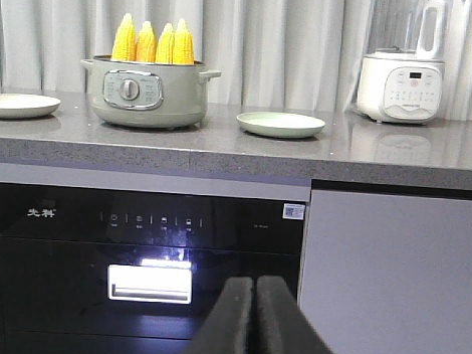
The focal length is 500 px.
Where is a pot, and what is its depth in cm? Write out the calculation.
Position in the image: (144, 95)
Opposite edges: (88, 89), (206, 97)
Span in the image = √((206 − 88)² + (97 − 89)²) = 118 px
Actual span ≈ 24.5 cm
Depth = focal length × actual span / span in the image = 500 × 24.5 / 118 = 103.8 cm
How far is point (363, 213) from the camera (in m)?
0.94
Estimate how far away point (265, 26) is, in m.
1.45
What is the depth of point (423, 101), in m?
1.29
